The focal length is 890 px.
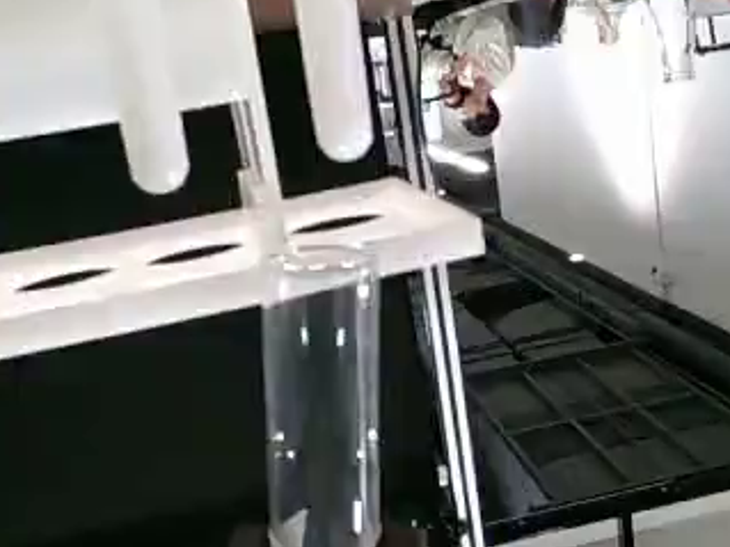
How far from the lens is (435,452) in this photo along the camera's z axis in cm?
150.5

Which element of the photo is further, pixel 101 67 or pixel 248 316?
pixel 248 316

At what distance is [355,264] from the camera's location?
13.3 cm

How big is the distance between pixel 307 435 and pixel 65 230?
1298mm

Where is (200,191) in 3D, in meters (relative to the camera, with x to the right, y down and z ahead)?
(-0.253, -0.127, 1.377)

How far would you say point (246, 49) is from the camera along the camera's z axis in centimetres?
17.0

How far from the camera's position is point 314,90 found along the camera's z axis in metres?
0.135

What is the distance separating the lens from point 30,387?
1388mm

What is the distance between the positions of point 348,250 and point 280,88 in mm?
1268

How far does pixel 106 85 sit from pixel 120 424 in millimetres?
1330

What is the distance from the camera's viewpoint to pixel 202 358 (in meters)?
1.427

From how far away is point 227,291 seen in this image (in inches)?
5.95

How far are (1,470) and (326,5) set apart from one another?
1439mm

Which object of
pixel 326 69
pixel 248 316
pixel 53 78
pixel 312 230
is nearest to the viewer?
pixel 326 69

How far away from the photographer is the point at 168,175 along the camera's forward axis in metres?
0.132

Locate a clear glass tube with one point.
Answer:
[323,525]

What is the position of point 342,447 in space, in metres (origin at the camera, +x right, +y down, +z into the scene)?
(-0.003, 0.027, 0.136)

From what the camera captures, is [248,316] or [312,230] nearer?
[312,230]
